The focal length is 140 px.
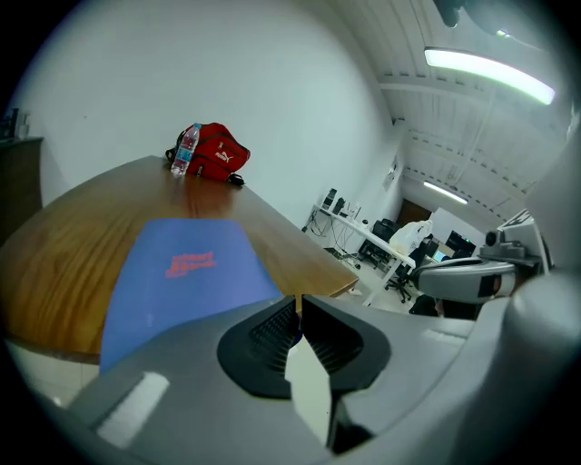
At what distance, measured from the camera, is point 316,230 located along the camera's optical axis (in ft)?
5.553

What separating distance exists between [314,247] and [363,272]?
2.558 m

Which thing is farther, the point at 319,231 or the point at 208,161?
the point at 319,231

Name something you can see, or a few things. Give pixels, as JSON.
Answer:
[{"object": "slit", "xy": [297, 304]}]

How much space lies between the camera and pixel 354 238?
252.8 cm

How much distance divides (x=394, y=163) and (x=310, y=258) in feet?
9.085

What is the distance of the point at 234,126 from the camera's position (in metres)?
0.722

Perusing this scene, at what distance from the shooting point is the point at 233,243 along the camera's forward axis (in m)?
0.210

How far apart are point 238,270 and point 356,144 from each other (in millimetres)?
1964

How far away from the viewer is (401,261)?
101.8 cm

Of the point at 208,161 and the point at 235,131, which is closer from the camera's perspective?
the point at 208,161

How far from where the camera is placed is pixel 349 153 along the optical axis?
1489 mm

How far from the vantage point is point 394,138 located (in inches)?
70.68

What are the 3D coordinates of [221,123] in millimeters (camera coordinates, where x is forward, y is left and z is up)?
(662, 454, 678)

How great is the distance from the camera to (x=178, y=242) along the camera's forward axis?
14.7cm

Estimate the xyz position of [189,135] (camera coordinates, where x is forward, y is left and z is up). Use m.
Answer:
(0.394, 0.411, 0.377)

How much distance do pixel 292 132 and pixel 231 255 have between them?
1156 mm
